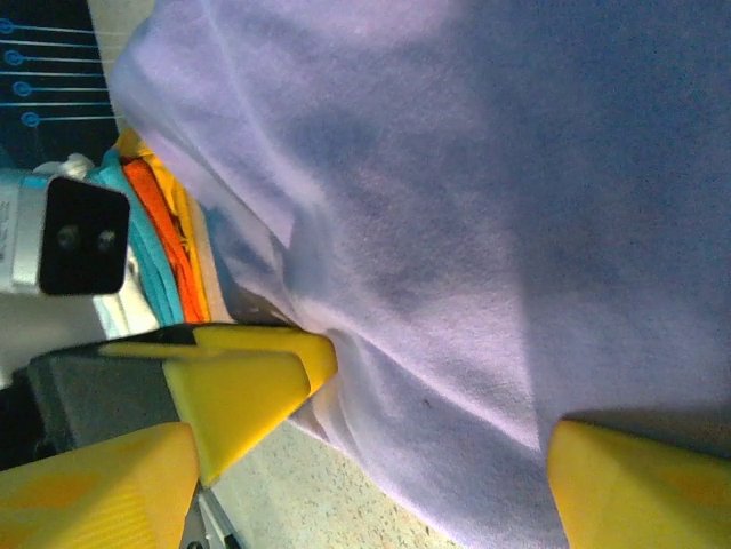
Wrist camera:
- What is the true 3D distance from the desk at pixel (308, 492) to the orange t-shirt at pixel (154, 217)?
- 227mm
- How far does the camera sit from the orange t-shirt at pixel (154, 217)?
- 339mm
- If I drew a straight line from the spot at pixel (153, 167) to the spot at pixel (177, 387), how long would it be?
- 267mm
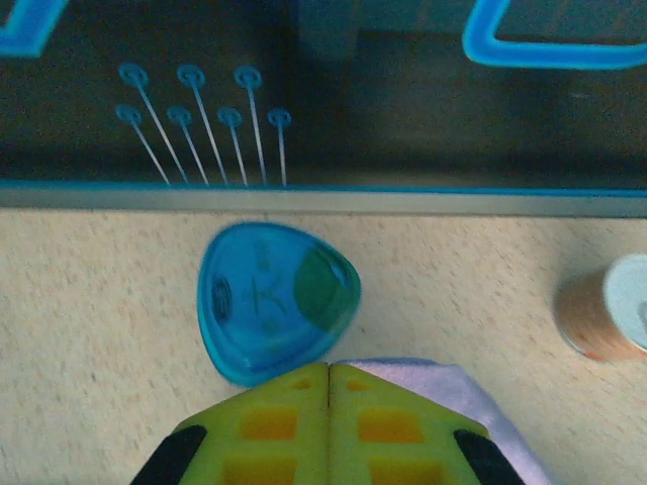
- What is the true 3D distance from the back rail at pixel (324, 198) to the blue-lidded cup at pixel (276, 300)?
- 163mm
- How far does the camera sit from the back rail at pixel (324, 198)?
- 373mm
- If I drew a straight line from the spot at pixel (338, 74) to the spot at pixel (462, 28), how long would it be?
- 78mm
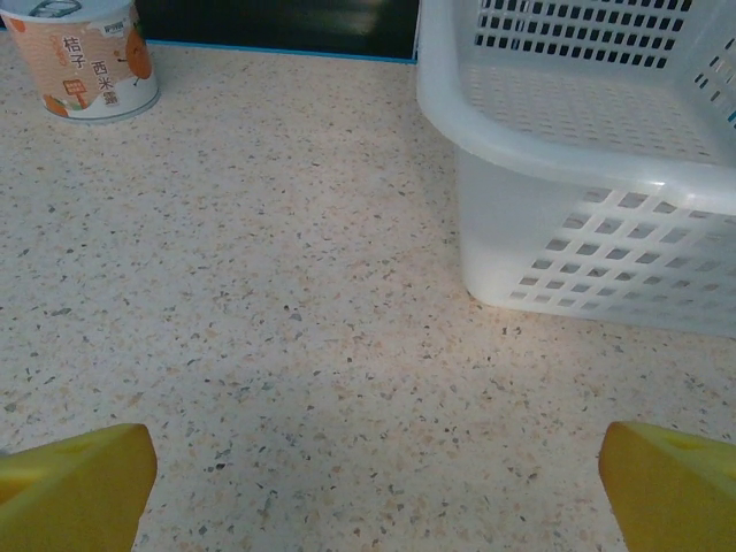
- What is the true 3D distance from the orange-printed cup at pixel (86, 56) to the white lattice basket at pixel (539, 247)?
- 280mm
- How far does the camera sit from the spot at pixel (76, 214)?
- 234mm
- If I drew a straight line from the spot at pixel (76, 214) to the spot at pixel (152, 251), how long would it be?
- 53mm
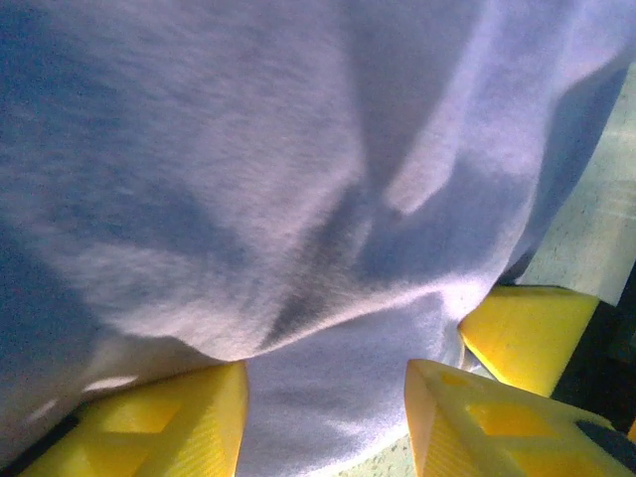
- What is the true 3D distance from the spot at pixel (1, 343) to the spot at pixel (216, 418)?
- 36mm
- How far does the camera sit from the spot at pixel (123, 459)?
- 59mm
- If I drew a straight line from the spot at pixel (324, 373) to the spot at pixel (53, 344), how long would it be?
- 72mm
